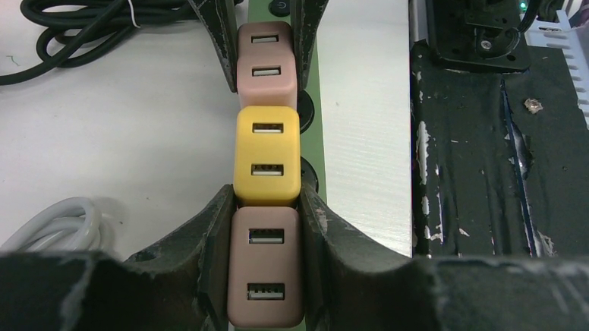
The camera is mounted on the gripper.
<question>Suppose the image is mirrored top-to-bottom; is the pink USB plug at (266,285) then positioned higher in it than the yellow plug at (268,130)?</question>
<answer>Yes</answer>
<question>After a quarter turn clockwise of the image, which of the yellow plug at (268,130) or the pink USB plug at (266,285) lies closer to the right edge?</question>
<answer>The yellow plug</answer>
